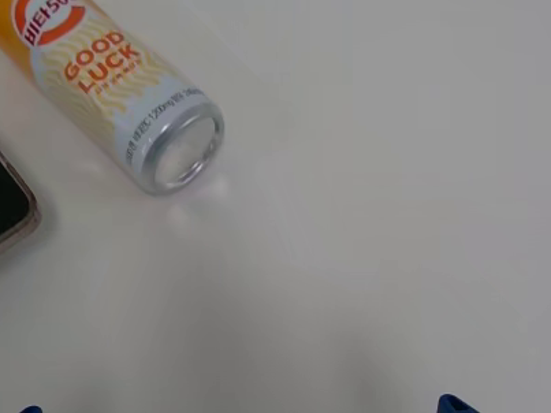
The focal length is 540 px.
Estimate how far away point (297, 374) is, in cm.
24.2
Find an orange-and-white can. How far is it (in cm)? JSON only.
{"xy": [146, 115], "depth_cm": 23.0}
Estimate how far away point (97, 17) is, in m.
0.252
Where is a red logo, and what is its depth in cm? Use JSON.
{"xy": [37, 15], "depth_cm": 24.9}
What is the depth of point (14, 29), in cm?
25.5
